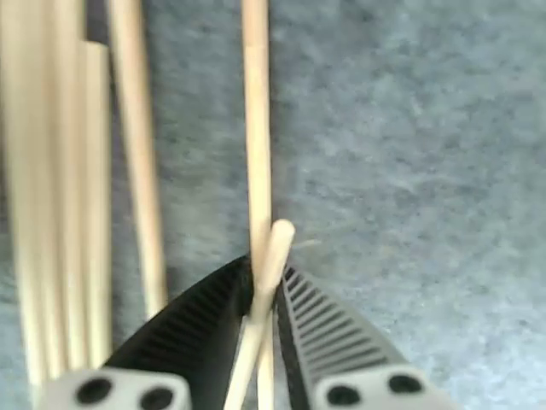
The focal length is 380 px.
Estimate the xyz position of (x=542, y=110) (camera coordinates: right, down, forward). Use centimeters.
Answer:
(7.9, -2.7, 11.2)

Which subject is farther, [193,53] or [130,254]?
[130,254]

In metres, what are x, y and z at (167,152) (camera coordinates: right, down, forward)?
(-0.034, -0.017, 0.124)

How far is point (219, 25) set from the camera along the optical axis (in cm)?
10.9

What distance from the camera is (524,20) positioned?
0.335 ft

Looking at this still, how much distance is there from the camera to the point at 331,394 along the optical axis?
0.246 ft

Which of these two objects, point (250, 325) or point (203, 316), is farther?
point (250, 325)

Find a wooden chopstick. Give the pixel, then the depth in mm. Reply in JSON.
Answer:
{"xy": [264, 283], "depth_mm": 123}

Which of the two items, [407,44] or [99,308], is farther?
[99,308]

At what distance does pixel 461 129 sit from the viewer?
0.115 meters

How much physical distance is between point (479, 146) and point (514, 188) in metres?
0.020

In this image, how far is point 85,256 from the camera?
13.7cm

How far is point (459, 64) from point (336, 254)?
0.069 metres

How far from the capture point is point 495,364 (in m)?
0.158

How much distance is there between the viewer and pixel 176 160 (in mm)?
125

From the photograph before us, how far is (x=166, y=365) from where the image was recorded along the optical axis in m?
0.085

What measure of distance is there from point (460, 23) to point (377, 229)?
6.4 centimetres

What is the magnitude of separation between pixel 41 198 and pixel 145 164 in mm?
39
